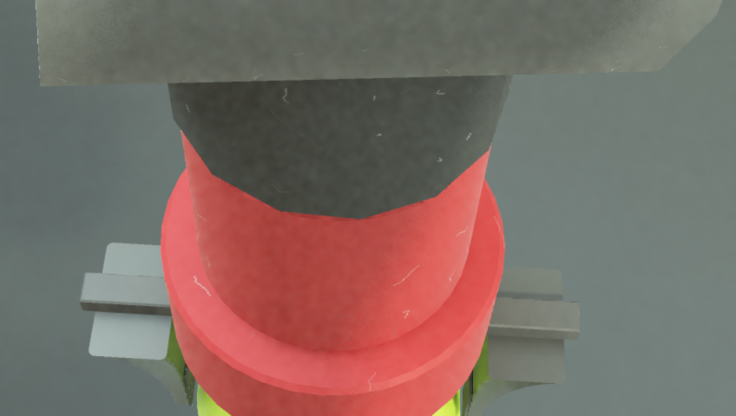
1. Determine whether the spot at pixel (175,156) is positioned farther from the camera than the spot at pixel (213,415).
Yes.
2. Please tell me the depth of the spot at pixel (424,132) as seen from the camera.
~221 millimetres.
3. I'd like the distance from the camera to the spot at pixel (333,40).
~178 millimetres.
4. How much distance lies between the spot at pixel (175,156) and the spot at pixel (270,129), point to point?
~596 millimetres.
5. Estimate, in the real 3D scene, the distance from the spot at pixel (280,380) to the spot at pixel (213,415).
~100 millimetres.
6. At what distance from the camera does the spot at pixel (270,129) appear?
~217 millimetres.
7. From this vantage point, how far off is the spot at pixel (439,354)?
~294 millimetres.
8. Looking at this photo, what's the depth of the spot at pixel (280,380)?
~289 millimetres.
